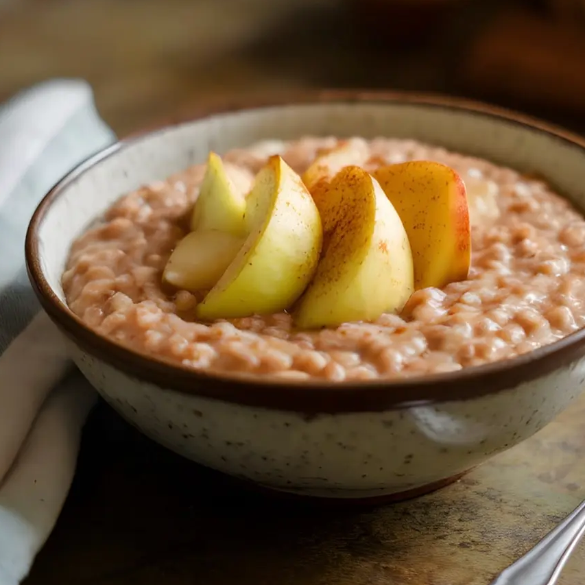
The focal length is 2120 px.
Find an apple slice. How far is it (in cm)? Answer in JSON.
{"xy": [357, 255], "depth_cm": 52.4}
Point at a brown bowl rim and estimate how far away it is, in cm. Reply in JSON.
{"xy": [348, 392], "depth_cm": 48.2}
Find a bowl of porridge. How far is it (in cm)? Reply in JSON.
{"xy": [344, 282], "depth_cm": 52.3}
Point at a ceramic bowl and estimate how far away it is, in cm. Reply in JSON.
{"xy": [365, 411], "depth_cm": 48.4}
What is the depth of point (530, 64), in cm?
79.7
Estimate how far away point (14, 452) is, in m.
0.54
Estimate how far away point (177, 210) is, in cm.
58.3
